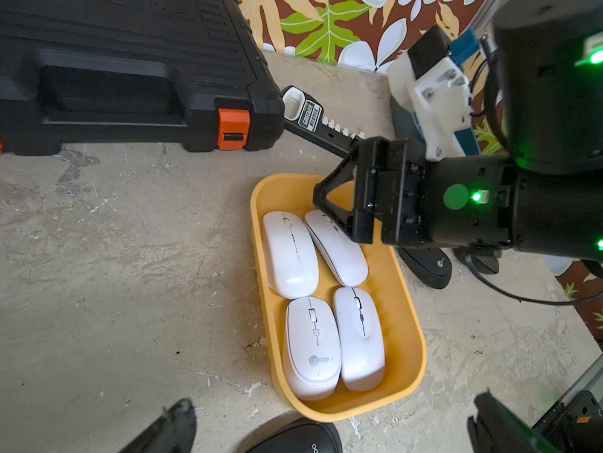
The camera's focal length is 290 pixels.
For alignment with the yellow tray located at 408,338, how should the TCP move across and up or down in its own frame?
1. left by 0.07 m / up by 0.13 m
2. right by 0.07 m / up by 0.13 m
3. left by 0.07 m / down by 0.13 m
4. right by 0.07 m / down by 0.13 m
4. right by 0.07 m / down by 0.13 m

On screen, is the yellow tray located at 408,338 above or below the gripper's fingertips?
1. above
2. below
1. above

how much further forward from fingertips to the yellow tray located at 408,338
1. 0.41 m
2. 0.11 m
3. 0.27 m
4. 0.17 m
4. 0.17 m

